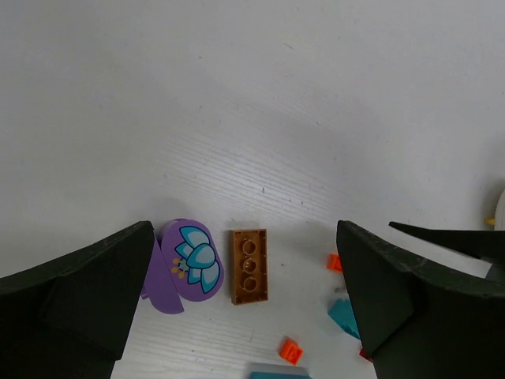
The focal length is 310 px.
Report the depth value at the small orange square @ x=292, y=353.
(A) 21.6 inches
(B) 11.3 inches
(B) 11.3 inches
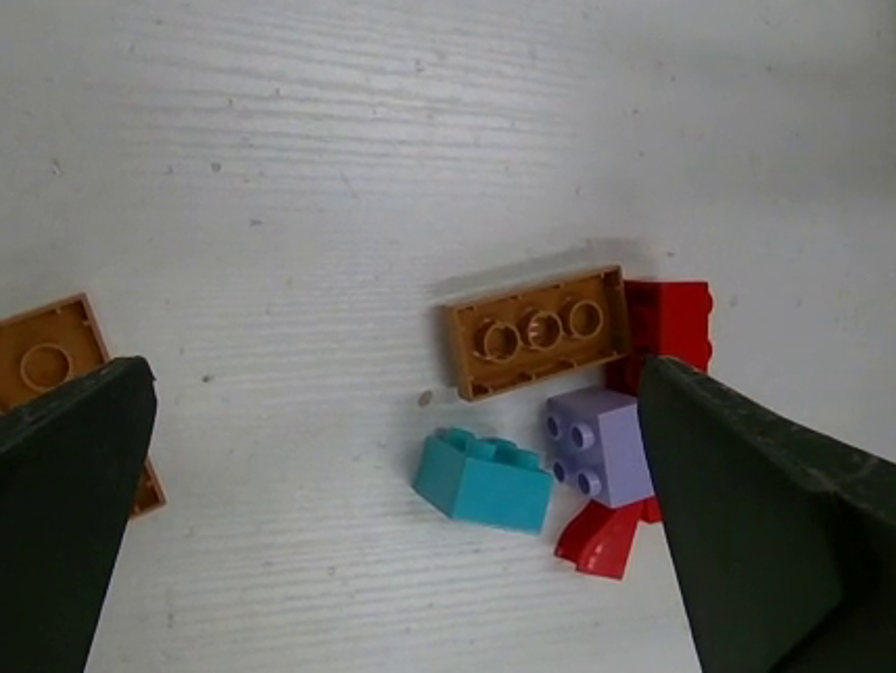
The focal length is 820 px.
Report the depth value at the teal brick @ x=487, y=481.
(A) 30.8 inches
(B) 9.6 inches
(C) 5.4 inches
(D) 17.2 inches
(B) 9.6 inches
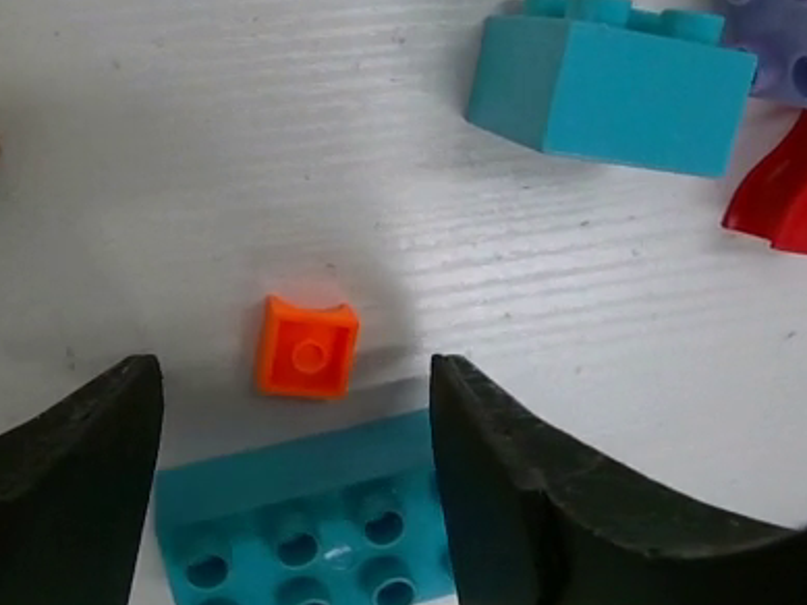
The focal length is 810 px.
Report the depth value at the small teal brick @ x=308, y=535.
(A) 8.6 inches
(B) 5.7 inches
(B) 5.7 inches
